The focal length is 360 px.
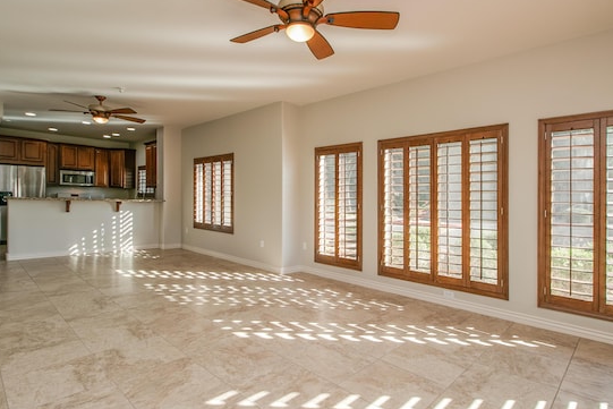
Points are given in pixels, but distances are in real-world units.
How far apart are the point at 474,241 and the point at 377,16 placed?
265cm

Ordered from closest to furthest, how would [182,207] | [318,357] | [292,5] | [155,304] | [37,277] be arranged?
[292,5] → [318,357] → [155,304] → [37,277] → [182,207]

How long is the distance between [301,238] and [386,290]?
5.54ft

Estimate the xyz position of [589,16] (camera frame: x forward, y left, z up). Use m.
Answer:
(2.96, -2.29, 1.52)

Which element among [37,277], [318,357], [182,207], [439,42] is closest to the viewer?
[318,357]

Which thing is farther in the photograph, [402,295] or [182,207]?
[182,207]

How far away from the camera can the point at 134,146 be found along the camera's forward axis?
10.2 meters

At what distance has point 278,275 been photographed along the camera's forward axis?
560 centimetres

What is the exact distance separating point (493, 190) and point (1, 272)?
689 cm

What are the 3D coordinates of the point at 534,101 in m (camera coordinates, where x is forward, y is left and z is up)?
(3.59, -2.23, 1.01)

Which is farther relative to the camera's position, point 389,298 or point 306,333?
point 389,298

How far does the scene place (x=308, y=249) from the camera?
19.0ft

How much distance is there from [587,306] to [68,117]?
834cm

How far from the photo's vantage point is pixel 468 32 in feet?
10.7

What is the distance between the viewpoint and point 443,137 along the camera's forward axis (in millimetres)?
4181

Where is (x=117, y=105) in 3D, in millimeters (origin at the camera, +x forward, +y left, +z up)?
(6063, 3204, 1669)

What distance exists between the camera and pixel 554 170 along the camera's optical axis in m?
3.47

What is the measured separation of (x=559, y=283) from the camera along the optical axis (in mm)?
3457

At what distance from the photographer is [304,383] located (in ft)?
8.03

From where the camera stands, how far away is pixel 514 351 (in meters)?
3.01

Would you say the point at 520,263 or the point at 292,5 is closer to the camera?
the point at 292,5

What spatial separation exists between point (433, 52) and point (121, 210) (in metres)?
6.75

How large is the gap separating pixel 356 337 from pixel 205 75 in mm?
3437
